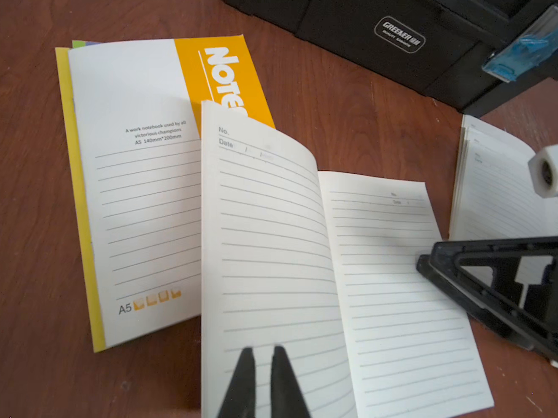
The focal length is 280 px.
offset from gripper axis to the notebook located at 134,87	left 11 centimeters and up 6 centimeters
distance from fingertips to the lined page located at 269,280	7 centimeters
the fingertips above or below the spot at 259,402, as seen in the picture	above
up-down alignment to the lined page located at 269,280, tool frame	down 3 centimeters
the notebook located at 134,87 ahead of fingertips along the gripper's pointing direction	19 centimeters
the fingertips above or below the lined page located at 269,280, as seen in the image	below
